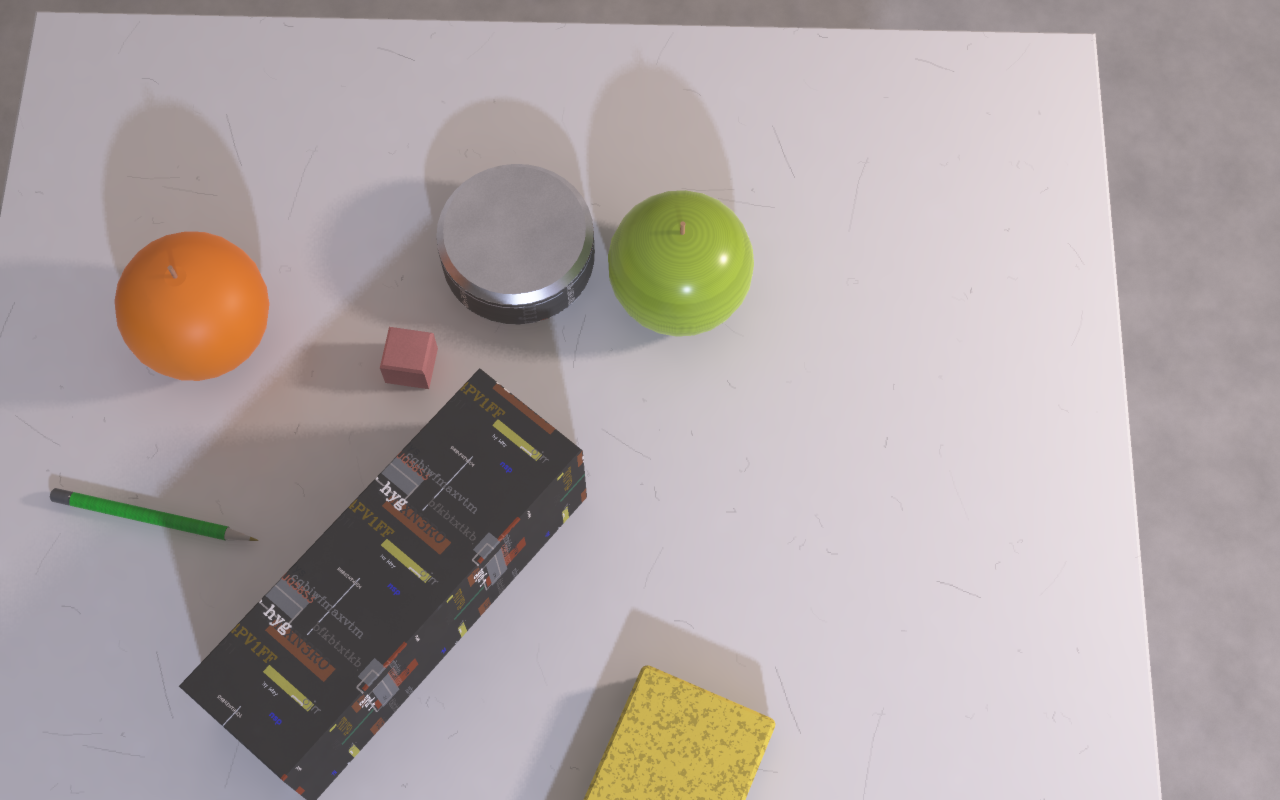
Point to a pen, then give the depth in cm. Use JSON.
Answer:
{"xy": [147, 515], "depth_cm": 88.4}

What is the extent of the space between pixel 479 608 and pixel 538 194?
228mm

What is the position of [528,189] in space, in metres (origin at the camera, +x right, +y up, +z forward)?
(-0.061, 0.115, 0.923)

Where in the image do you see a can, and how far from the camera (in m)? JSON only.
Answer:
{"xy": [516, 244], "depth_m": 0.910}

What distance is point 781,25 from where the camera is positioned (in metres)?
1.87

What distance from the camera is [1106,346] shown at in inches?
36.50

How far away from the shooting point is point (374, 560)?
0.81 m

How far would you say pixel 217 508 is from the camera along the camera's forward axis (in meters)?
0.89

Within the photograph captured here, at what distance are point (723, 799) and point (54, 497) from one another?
1.252 ft

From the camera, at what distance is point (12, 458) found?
90.3cm

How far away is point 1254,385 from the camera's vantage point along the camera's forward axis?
1.72m

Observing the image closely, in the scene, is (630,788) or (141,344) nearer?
(630,788)

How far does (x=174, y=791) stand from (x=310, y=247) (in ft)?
1.00

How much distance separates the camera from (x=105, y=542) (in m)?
0.89

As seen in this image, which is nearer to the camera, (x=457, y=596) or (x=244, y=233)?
(x=457, y=596)

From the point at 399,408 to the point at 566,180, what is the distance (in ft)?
0.51

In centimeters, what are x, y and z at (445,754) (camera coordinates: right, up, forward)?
(-9.7, -17.7, 84.6)

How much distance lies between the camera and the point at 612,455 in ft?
2.96
